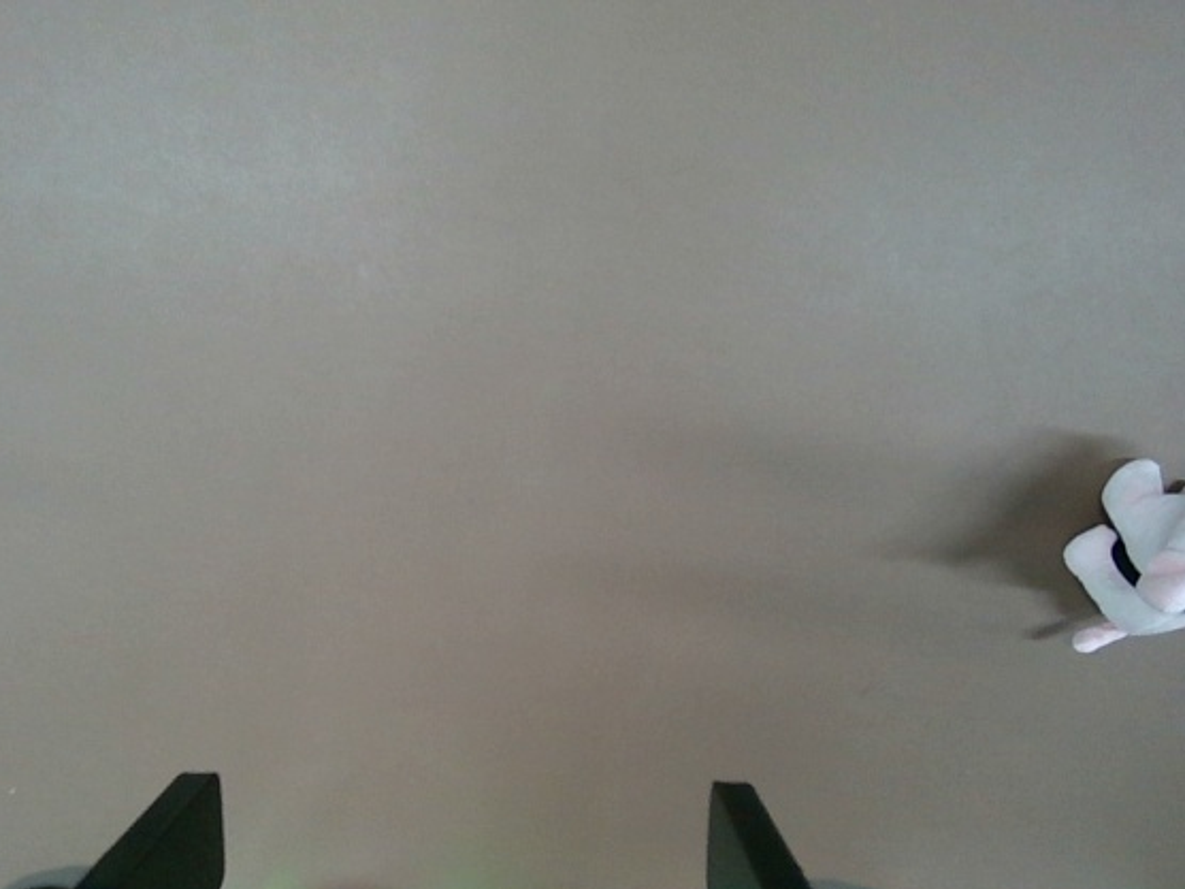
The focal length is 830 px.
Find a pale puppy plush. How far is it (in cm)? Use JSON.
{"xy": [1154, 521], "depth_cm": 55.6}
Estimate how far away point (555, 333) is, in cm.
57.3
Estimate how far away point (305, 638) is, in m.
0.631
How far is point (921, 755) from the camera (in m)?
0.657
